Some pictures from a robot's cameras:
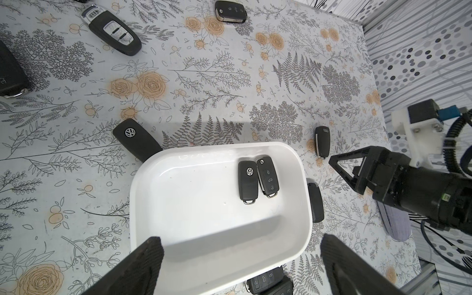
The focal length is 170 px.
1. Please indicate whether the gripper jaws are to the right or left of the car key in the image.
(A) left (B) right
A
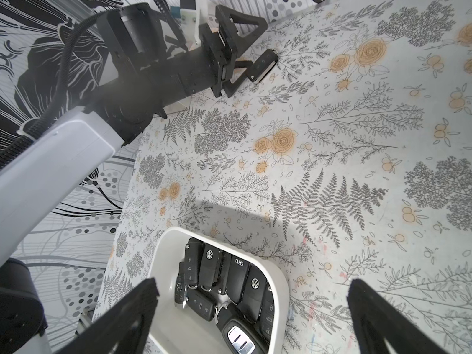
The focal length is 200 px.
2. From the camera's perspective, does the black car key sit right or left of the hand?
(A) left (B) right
A
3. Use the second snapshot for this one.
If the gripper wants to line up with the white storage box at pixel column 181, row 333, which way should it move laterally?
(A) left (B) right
A
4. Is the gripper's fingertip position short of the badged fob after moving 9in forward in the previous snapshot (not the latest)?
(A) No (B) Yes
A
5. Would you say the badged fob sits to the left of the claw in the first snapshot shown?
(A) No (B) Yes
A
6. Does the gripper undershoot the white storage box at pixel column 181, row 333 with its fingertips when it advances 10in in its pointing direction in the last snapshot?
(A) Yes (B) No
B
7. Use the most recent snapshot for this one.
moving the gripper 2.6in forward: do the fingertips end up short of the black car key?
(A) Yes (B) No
A
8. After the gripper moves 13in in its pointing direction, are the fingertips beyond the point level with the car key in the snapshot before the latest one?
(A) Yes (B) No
A
